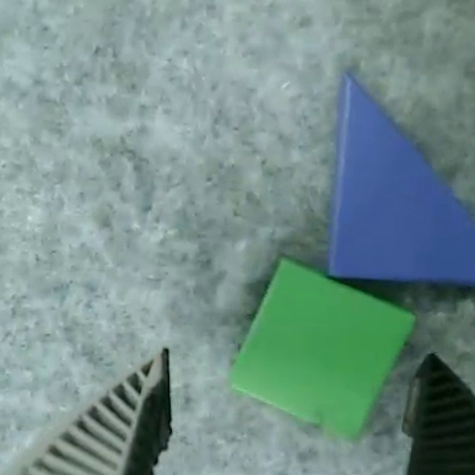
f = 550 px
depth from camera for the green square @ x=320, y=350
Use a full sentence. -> The photo places the green square @ x=320, y=350 at a depth of 5.4 in.
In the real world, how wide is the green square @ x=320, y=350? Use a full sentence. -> Side to side, the width of the green square @ x=320, y=350 is about 1.4 in.
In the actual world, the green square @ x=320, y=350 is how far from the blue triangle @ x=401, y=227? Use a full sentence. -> As the crow flies, the green square @ x=320, y=350 to the blue triangle @ x=401, y=227 is 1.4 in.
